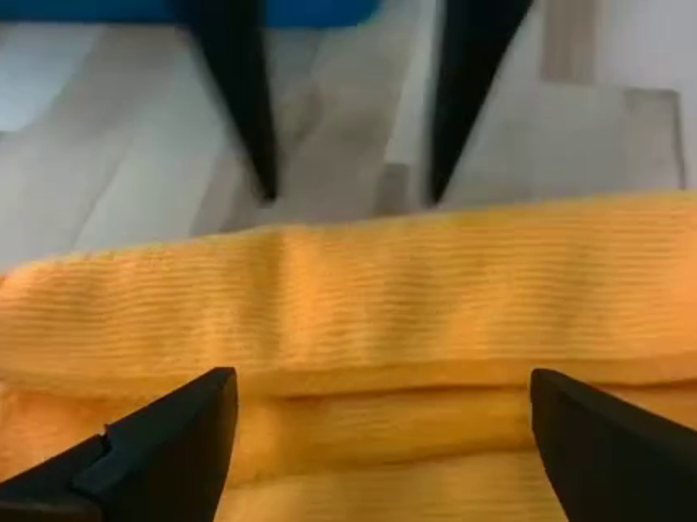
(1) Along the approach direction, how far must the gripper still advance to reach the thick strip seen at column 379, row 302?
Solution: 0.015 m
